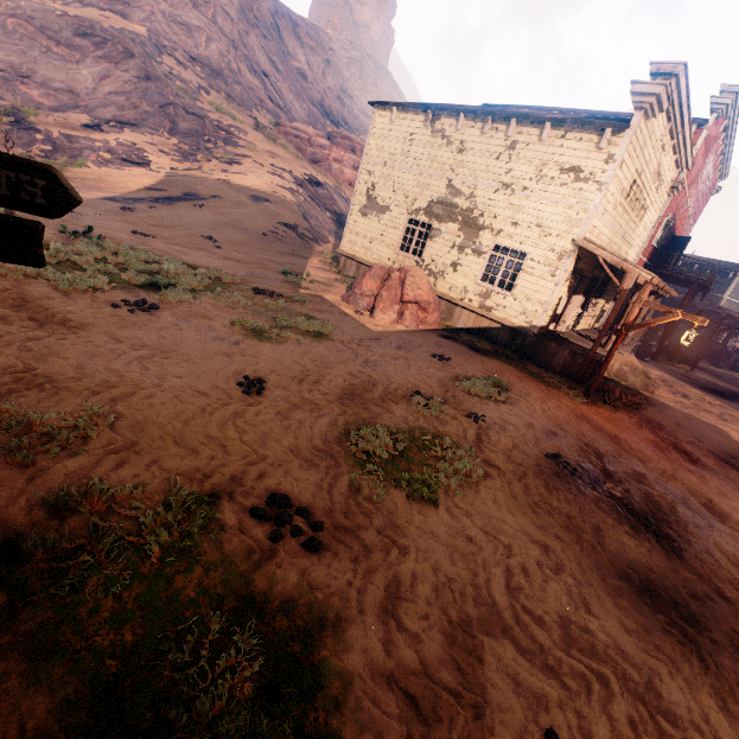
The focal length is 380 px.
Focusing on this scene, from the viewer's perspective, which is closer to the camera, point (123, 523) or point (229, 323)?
point (123, 523)

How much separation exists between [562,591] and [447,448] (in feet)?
7.81

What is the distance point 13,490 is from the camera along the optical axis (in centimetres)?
326

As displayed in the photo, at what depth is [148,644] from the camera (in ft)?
8.39

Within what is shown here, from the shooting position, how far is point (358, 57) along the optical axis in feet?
231

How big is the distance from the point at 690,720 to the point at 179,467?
17.0ft

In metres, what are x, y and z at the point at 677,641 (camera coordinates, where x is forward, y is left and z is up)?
(3.92, -3.20, -2.82)

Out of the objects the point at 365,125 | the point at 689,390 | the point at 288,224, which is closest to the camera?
the point at 689,390

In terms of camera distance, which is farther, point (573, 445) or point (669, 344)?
point (669, 344)

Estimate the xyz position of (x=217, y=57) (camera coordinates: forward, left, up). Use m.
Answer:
(39.21, 15.63, 32.15)

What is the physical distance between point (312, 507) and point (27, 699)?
2.43 m

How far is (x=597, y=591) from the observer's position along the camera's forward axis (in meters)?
4.23

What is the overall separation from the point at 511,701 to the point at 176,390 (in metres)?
5.10

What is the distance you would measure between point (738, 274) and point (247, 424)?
42221 mm

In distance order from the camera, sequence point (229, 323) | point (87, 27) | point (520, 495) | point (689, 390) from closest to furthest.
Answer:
point (520, 495)
point (229, 323)
point (689, 390)
point (87, 27)

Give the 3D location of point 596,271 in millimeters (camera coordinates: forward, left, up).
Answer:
(14517, -8717, 3782)

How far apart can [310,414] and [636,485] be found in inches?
241

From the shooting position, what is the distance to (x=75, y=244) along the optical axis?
993 centimetres

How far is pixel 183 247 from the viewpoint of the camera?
13.7 m

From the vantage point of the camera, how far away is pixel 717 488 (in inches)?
312

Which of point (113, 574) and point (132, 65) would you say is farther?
point (132, 65)

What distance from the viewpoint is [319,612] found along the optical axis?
312 cm

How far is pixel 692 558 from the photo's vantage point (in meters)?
5.40
